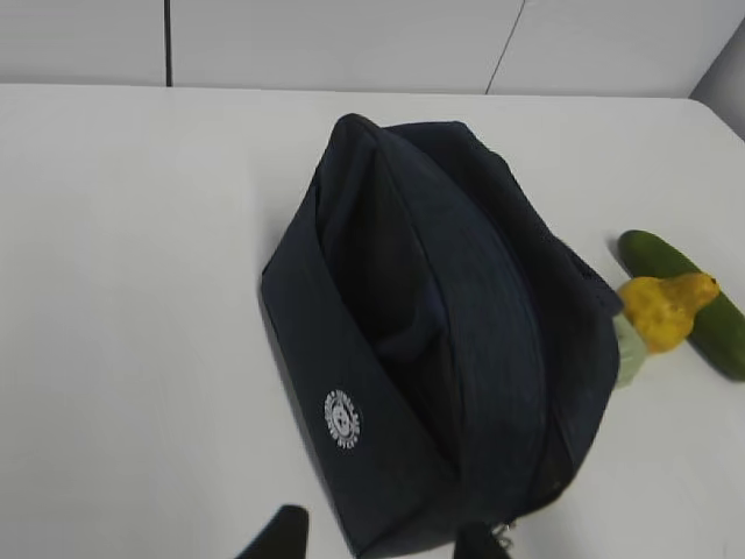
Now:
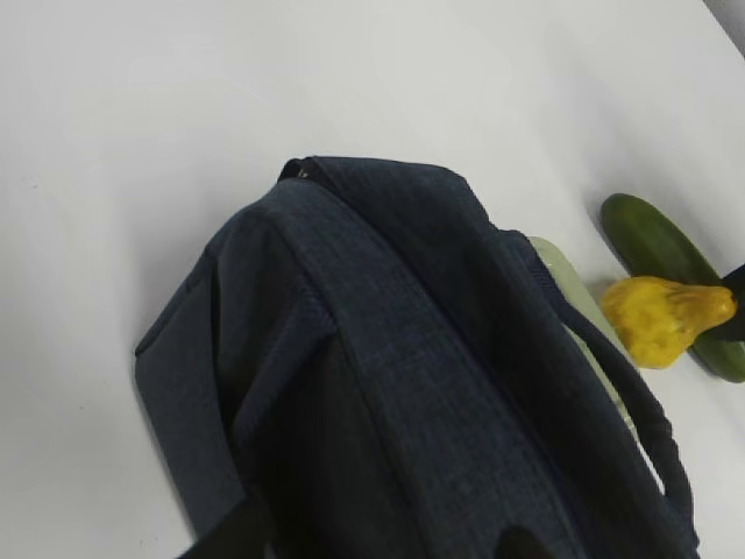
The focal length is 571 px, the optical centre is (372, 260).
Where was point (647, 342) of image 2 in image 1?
[647, 319]
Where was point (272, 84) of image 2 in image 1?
hidden
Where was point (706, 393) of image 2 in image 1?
[730, 408]
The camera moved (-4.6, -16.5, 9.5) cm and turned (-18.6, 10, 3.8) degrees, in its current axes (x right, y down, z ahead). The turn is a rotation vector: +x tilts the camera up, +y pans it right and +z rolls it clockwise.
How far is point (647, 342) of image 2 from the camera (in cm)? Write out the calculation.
In image 1: (647, 319)
Lens distortion: small
Without the rotation = (647, 319) rotated by (18.6, -10, -3.8) degrees = (534, 119)
Shift in y = 119 - 342 = -223 px
Pixels from centre = 119 - 260 = -141 px
Depth = (focal length * move down - pixels from centre * move ahead) / shift = (571 * (-16.5) - (-141) * 9.5) / (-223) = (-9421.5 - (-1339.5)) / (-223) = -8082 / (-223) = 36.2 cm
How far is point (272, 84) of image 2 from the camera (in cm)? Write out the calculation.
In image 1: hidden, so can't triangulate
Depth: about 42.5 cm
